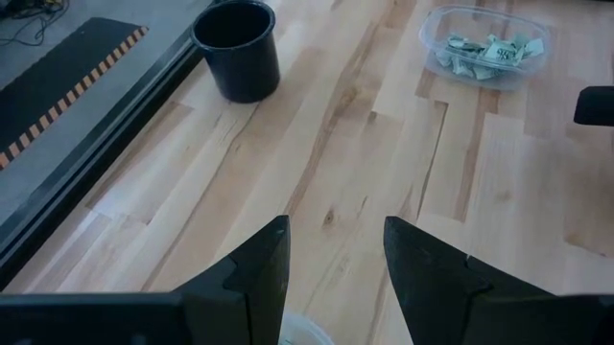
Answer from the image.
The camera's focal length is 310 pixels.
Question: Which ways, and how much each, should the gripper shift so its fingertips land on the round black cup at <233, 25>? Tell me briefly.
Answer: Should be 11.2 cm left, 10.3 cm up and 35.7 cm forward.

